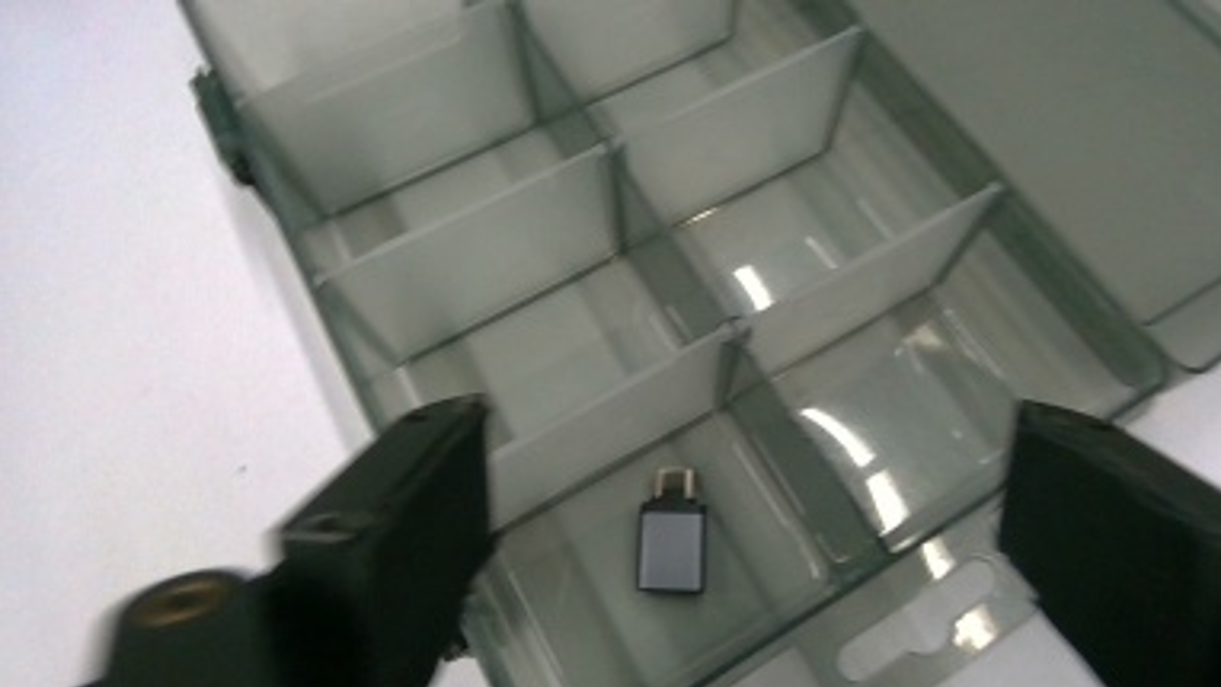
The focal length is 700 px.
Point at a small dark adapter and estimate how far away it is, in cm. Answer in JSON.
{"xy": [663, 535], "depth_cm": 14.7}
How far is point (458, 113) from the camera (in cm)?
17.5
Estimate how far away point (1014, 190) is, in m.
0.139
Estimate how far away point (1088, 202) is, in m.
0.185
